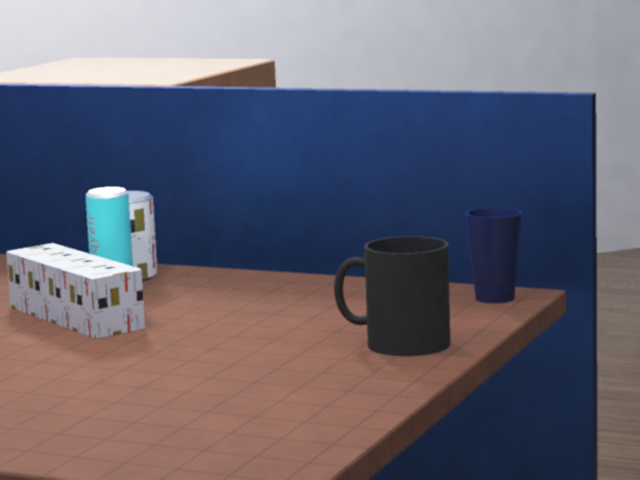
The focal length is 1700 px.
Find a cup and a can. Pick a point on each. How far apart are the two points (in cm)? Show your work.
Cup: pixel (494, 252), depth: about 201.4 cm
Can: pixel (109, 224), depth: about 210.5 cm
Gap in the image plane: about 46.8 cm
Depth gap = 210.5 - 201.4 = 9.1 cm
Straight-line distance = sqrt(gap in the image plane^2 + depth gap^2) = sqrt(46.8^2 + 9.1^2) = 47.7 cm
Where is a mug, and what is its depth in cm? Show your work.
Location: (402, 295)
Opposite edges: (335, 297), (449, 295)
Apparent size = sqrt((449 - 335)^2 + (297 - 295)^2) = 114 px
Real size: about 12.8 cm
Distance from the camera = focal length * real size / apparent size = 1700 * 12.8 / 114 = 190.9 cm
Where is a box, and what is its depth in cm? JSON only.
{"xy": [76, 290], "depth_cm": 195.9}
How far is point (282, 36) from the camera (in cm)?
527.3
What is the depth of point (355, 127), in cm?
225.4
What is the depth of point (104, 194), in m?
2.100
